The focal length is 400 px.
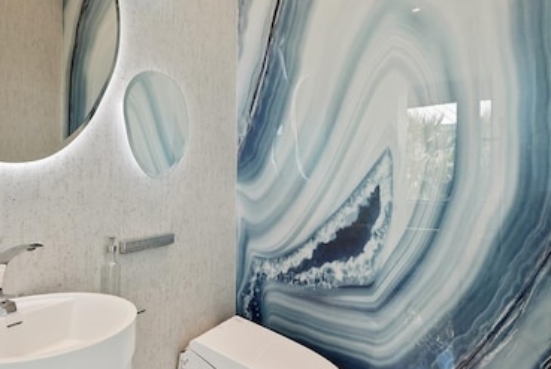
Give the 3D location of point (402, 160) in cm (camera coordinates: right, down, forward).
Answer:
(54, -10, 181)

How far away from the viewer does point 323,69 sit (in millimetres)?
1961

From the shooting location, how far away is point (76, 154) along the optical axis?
1189 mm

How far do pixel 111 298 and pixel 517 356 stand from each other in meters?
1.55

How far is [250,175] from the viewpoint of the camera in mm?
2094

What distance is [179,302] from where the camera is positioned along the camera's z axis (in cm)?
164

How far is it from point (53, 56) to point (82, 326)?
2.67 ft

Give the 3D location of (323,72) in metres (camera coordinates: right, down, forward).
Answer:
(0.21, -0.53, 1.96)

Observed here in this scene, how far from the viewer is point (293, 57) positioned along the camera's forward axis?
2.02m

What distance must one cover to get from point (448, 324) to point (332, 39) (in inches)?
53.6

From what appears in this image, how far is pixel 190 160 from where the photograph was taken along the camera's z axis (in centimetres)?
173

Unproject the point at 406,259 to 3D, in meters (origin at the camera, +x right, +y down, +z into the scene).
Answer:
(0.56, 0.33, 1.80)

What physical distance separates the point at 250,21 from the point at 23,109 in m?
1.35

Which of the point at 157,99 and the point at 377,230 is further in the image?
the point at 377,230

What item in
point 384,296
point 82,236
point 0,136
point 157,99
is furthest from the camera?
point 384,296

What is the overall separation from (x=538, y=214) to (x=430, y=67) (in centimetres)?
71

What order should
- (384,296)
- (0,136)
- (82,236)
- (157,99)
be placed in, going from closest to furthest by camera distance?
(0,136), (82,236), (157,99), (384,296)

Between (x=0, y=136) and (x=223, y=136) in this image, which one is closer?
(x=0, y=136)

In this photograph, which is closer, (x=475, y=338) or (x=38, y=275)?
(x=38, y=275)

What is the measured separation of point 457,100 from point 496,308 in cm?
85

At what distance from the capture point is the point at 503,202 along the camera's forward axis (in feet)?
5.50

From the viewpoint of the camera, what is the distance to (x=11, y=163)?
1.00 meters

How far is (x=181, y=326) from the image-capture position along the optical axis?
1640 millimetres
